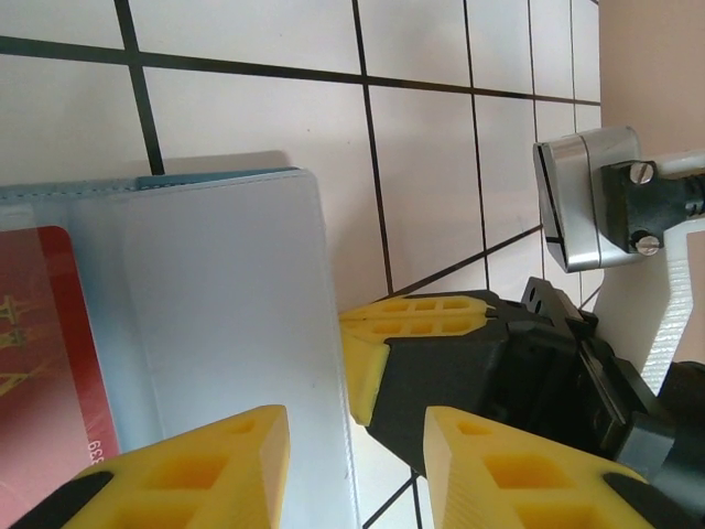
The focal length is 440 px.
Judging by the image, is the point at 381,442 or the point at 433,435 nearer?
the point at 433,435

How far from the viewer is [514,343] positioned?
13.7 cm

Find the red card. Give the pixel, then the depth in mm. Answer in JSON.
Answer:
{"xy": [39, 364], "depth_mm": 98}

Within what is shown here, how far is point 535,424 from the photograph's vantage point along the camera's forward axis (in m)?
0.139

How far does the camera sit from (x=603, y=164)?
12.1 cm

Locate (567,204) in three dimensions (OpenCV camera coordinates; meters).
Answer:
(0.063, -0.018, 0.125)

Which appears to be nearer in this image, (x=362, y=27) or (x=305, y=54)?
(x=305, y=54)

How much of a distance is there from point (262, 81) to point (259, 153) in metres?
0.026

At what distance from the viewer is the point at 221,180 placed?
0.466ft

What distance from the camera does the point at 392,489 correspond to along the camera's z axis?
0.710 feet

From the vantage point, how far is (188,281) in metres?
0.134

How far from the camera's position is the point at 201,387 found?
137mm

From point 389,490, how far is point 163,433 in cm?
12.9

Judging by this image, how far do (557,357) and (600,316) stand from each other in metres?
0.031

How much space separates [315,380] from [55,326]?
0.320 ft

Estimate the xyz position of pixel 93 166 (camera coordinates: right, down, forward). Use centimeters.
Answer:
(-6.8, -2.6, 11.4)

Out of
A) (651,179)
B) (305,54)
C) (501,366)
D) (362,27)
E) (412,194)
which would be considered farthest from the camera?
(412,194)

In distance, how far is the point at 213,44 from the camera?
0.452 ft
